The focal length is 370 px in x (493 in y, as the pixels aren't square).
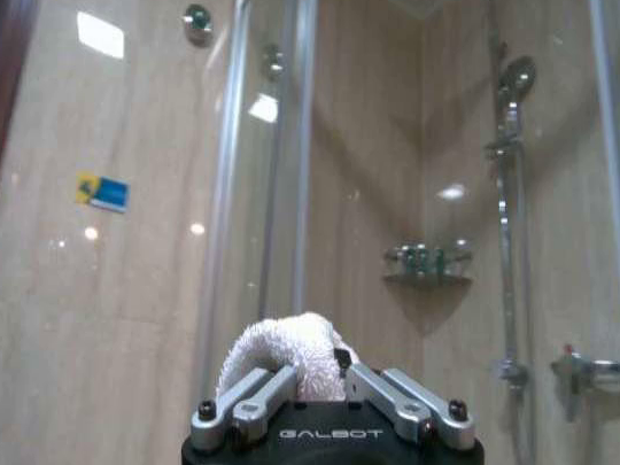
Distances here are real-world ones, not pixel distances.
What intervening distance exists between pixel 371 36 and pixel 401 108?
25.0cm

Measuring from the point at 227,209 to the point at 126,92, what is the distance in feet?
1.199

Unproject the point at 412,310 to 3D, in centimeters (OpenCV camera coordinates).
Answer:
(38.3, 21.8, 139.6)

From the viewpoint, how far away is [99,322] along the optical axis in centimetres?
89.0

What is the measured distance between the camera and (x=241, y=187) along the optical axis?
105.1 centimetres

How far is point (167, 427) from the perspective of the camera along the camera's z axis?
3.021 ft

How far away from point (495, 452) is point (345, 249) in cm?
64.2

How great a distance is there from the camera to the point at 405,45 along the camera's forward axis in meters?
1.615

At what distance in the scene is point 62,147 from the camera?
3.008 feet

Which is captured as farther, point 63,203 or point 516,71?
point 516,71

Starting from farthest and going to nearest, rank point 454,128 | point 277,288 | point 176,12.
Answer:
point 454,128 > point 176,12 > point 277,288

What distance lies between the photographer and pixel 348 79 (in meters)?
1.420

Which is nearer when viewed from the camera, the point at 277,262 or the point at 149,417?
the point at 277,262

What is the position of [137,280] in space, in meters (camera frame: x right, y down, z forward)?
(-0.446, 0.093, 0.947)

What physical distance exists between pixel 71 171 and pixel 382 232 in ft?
3.263

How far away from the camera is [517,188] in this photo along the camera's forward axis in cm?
114.9

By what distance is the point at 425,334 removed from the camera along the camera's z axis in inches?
54.73

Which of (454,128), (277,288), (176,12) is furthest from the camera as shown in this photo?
(454,128)

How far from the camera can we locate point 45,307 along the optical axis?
2.766 feet

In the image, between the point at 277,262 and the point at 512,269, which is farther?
the point at 512,269

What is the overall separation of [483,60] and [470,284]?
60.6cm

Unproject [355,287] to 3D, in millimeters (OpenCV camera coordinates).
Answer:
(156, 142, 1289)

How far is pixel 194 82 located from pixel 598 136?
3.629 feet
